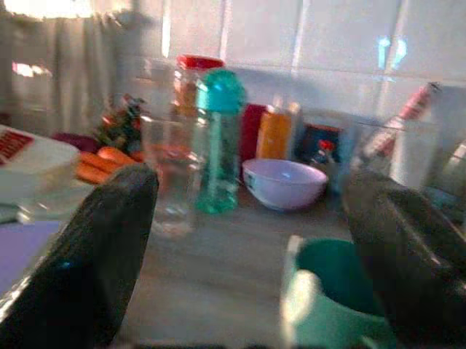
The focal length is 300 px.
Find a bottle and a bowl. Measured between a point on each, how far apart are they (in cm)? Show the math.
Bottle: at (220, 101), depth ≈ 42.2 cm
Bowl: at (300, 183), depth ≈ 45.6 cm
Offset in the image plane ≈ 16.9 cm
Depth offset = 45.6 − 42.2 = 3.4 cm
Distance = √(offset in the image plane² + depth offset²) = √(16.9² + 3.4²) = 17.2 cm
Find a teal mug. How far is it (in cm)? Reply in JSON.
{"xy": [330, 310], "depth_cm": 15.9}
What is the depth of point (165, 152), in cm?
36.0
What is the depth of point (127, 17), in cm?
84.5
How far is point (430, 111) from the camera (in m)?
0.529
